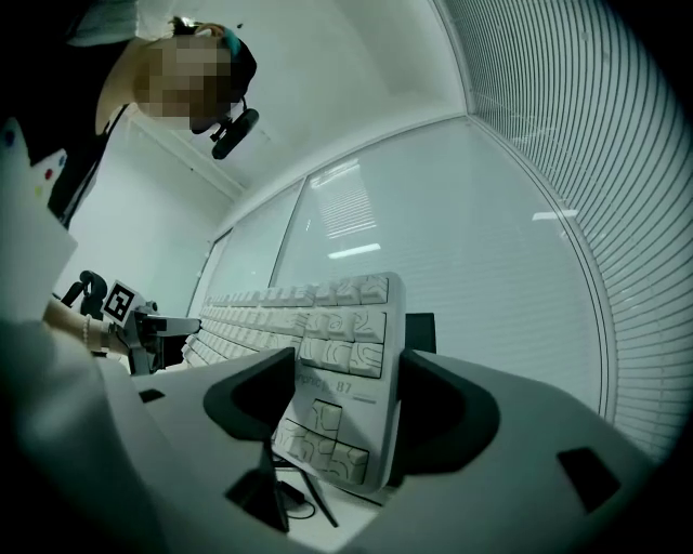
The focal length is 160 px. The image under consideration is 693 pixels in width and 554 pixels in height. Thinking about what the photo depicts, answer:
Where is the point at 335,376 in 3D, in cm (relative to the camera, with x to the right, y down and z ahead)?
(-0.7, 5.8, 8.4)

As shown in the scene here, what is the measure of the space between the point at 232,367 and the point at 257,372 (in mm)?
12

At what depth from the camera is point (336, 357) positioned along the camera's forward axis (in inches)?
3.42

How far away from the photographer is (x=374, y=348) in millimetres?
83

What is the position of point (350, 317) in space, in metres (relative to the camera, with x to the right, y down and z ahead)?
(0.001, 0.026, 0.097)

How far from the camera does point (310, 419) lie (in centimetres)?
7.5

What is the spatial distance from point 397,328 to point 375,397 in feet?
0.126

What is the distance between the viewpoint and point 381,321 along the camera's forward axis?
89 mm

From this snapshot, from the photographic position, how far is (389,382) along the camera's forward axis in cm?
7.1

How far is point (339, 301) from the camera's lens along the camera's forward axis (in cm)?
10.3

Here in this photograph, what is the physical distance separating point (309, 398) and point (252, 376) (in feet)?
0.149

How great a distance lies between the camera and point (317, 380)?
0.087 meters

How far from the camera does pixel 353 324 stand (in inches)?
3.73

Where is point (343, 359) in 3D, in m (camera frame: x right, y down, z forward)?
(-0.002, 0.047, 0.085)

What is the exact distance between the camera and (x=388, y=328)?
0.087m
